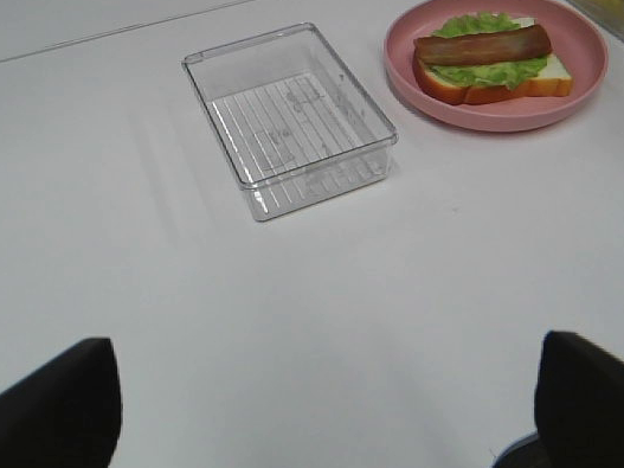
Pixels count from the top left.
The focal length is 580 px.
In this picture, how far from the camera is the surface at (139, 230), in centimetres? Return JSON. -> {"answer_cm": 47.8}
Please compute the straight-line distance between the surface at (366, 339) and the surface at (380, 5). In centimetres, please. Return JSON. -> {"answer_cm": 43.8}
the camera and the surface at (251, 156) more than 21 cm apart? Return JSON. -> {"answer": true}
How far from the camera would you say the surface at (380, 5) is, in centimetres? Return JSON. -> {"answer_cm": 67.6}
